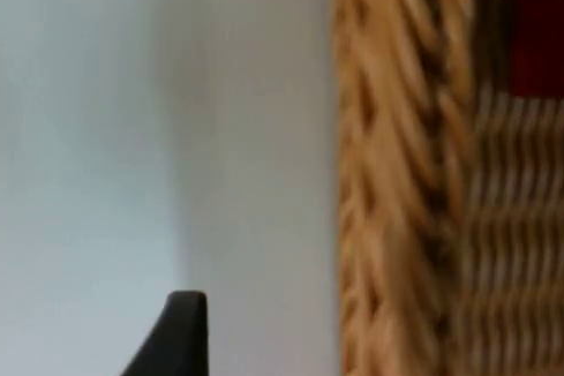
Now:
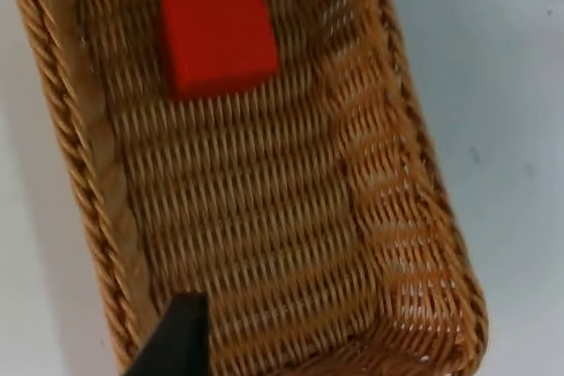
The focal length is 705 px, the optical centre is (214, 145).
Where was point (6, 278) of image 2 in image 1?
[90, 374]
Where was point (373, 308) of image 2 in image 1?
out of view
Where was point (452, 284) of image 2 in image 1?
out of view
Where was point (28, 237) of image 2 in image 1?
[149, 297]
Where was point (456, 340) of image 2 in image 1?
out of view
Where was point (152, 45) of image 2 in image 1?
out of view
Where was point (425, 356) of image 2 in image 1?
out of view
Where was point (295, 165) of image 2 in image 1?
out of view
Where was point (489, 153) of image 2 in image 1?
out of view
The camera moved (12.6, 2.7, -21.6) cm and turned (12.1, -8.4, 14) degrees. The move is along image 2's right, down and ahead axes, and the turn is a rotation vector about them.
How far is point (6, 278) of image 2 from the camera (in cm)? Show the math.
In image 1: (90, 374)
Lens distortion: small
Without the rotation = (90, 374) rotated by (-12.1, 8.4, -14) degrees = (270, 562)
Parallax in y = 562 - 278 = 284 px
Pixels from centre = 562 - 145 = 417 px
Depth = (focal length * move down - pixels from centre * move ahead) / parallax = (705 * 2.7 - 417 * (-21.6)) / 284 = (1903.5 - (-9007.2)) / 284 = 10910.7 / 284 = 38.4 cm
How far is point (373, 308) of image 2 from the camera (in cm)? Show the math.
In image 1: out of view, so can't triangulate
Estimated depth ~ 40.7 cm
